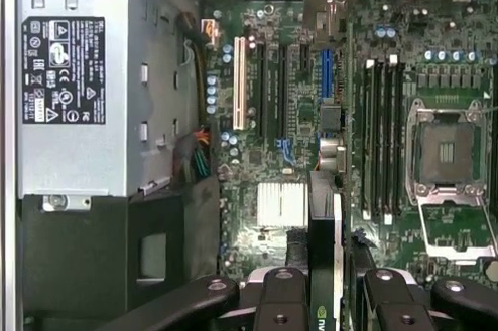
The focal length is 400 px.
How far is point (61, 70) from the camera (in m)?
0.236
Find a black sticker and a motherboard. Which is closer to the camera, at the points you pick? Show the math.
Black sticker: pixel (65, 70), depth ≈ 23.6 cm
Motherboard: pixel (289, 107), depth ≈ 38.1 cm
Comparison: 23.6 < 38.1
Closer to the camera: black sticker
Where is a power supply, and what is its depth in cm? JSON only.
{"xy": [118, 126], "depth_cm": 23.7}
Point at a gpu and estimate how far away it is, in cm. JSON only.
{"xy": [326, 227], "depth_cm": 12.7}
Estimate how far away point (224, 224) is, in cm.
38.4
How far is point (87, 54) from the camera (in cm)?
23.6
